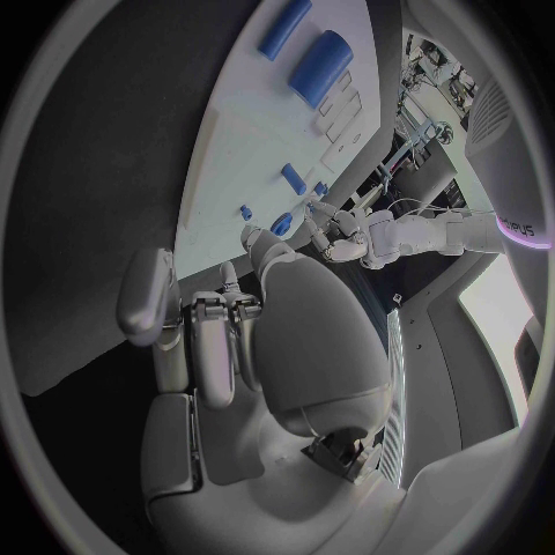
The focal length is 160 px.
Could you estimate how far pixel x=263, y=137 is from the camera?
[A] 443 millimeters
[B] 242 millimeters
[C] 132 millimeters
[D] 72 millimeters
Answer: C
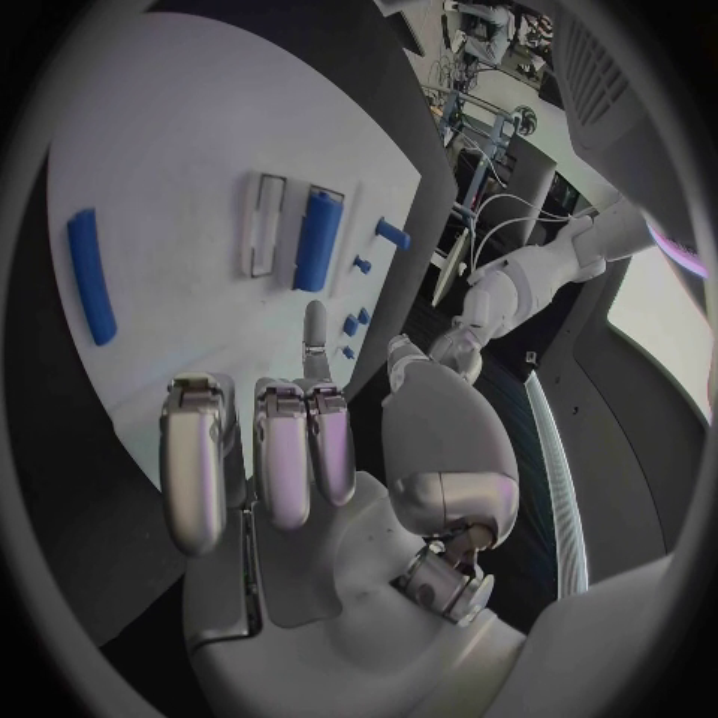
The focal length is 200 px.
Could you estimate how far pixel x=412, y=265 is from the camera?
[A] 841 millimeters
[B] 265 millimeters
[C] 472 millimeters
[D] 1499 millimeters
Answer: C
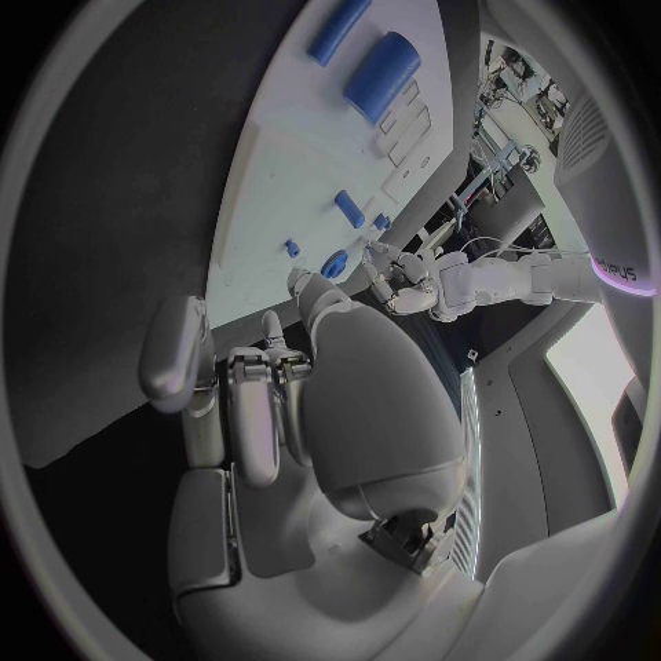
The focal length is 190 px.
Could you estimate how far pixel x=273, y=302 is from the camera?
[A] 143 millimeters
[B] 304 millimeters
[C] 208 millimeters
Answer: B
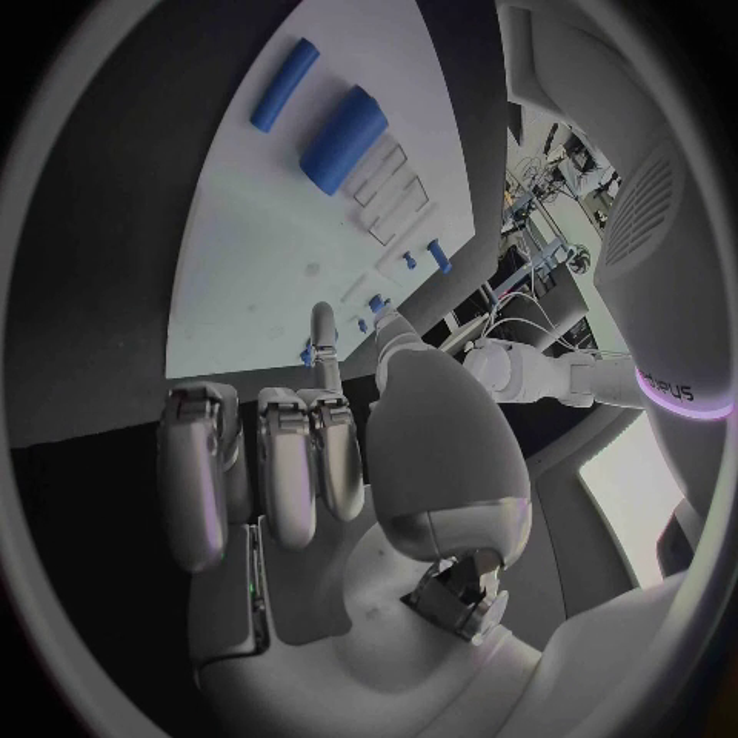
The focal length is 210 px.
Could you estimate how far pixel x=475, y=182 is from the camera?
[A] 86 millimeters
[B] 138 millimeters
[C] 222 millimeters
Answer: C
